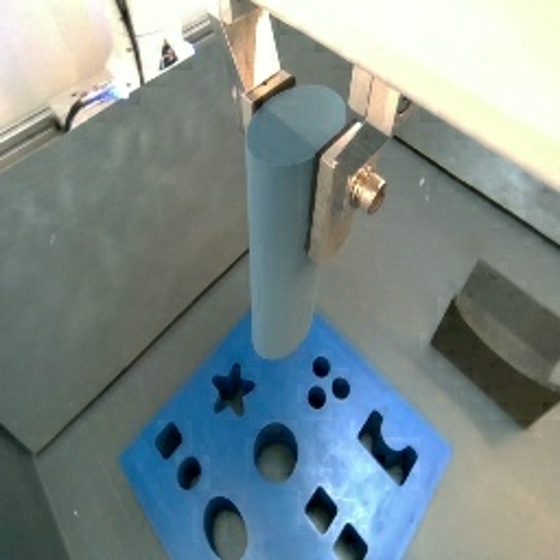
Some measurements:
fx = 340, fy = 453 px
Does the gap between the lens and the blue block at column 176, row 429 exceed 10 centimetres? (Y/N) Y
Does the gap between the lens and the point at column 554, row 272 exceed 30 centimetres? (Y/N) Y
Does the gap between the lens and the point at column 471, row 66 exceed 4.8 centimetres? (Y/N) Y
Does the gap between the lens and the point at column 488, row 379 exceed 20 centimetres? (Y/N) Y
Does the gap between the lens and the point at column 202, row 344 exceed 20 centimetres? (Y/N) Y
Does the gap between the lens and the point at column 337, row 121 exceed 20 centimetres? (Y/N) N
